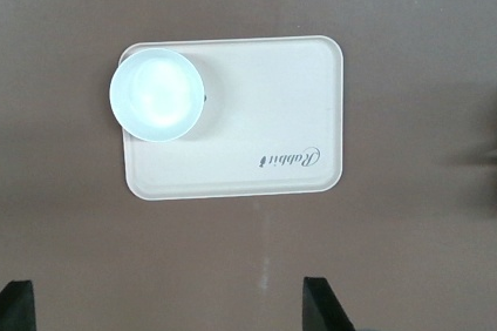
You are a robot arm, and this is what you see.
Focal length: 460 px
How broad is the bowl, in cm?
12.2
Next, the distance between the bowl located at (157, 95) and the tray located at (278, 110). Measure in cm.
16.9
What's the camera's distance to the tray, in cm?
63.5
